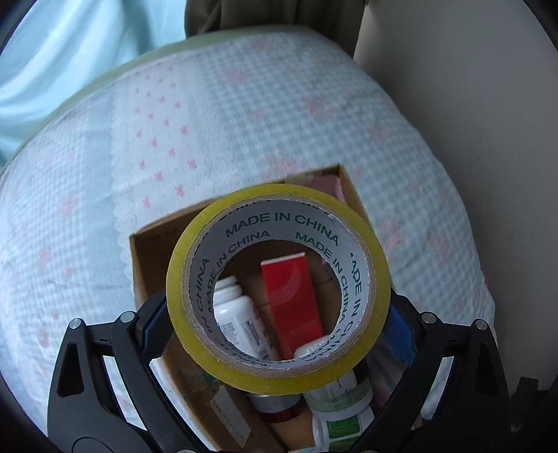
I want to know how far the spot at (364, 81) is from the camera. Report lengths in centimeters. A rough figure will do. The spot at (364, 81) sits about 34 centimeters away.
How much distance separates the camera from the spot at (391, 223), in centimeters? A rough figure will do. Looks like 25 centimeters.
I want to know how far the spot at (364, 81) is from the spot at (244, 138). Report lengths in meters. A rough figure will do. Estimated: 0.28 meters.
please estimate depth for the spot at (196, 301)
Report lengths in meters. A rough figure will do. Approximately 0.08 meters.
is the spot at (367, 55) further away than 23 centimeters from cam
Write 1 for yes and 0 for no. 1
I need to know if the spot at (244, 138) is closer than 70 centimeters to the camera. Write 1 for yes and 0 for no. 1
